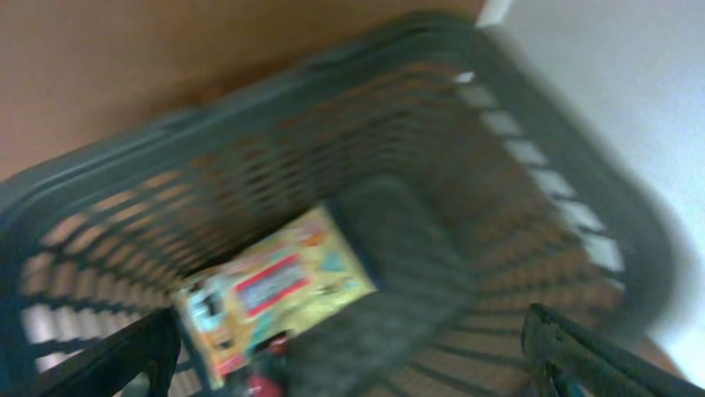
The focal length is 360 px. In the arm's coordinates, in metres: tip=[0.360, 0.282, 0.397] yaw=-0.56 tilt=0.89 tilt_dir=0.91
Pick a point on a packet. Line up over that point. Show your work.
Packet: at (297, 276)
Spot straight below the gripper: (315, 353)
Offset right in the image ≈ -0.027 m
Offset up in the image ≈ 0.088 m
Image right, in the arm's axes = (cos(yaw), sin(yaw)) = (cos(-0.56), sin(-0.56)) = (0.847, -0.531)
Image up, in the arm's axes = (-sin(yaw), cos(yaw)) = (0.531, 0.847)
Move = offset right × image right + offset up × image up = -0.027 × (0.847, -0.531) + 0.088 × (0.531, 0.847) = (0.024, 0.089) m
New position = tip + move = (0.360, 0.282) + (0.024, 0.089) = (0.384, 0.371) m
Distance to move = √(0.024² + 0.089²) = 0.092 m
Lined up before moving (within 0.02 m)? 0.092 ≥ 0.02, so no
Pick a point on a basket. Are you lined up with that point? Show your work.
Basket: at (404, 127)
Spot straight below the gripper: (315, 353)
Offset right in the image ≈ 0.088 m
Offset up in the image ≈ 0.243 m
Image right, in the arm's axes = (cos(yaw), sin(yaw)) = (cos(-0.56), sin(-0.56)) = (0.847, -0.531)
Image up, in the arm's axes = (-sin(yaw), cos(yaw)) = (0.531, 0.847)
Move = offset right × image right + offset up × image up = 0.088 × (0.847, -0.531) + 0.243 × (0.531, 0.847) = (0.204, 0.159) m
New position = tip + move = (0.360, 0.282) + (0.204, 0.159) = (0.564, 0.441) m
Distance to move = √(0.204² + 0.159²) = 0.259 m
Lined up (within 0.02 m)? 0.259 ≥ 0.02, so no
